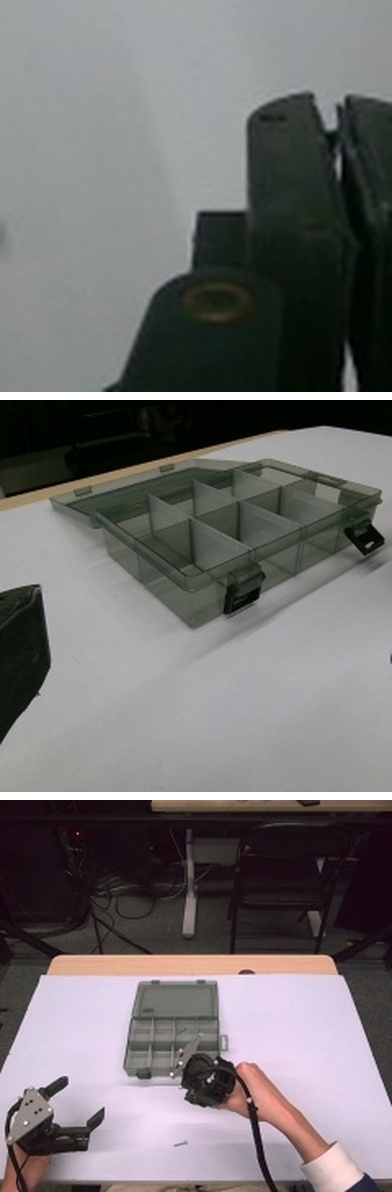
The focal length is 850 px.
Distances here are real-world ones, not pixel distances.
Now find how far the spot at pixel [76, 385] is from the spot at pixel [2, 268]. 27 mm.
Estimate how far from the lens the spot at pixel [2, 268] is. 171 mm.
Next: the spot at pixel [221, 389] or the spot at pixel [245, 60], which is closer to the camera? The spot at pixel [221, 389].
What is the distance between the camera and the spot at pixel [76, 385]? 169 mm.
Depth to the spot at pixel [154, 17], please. 171 mm.
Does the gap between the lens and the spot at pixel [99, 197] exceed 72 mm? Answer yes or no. Yes.
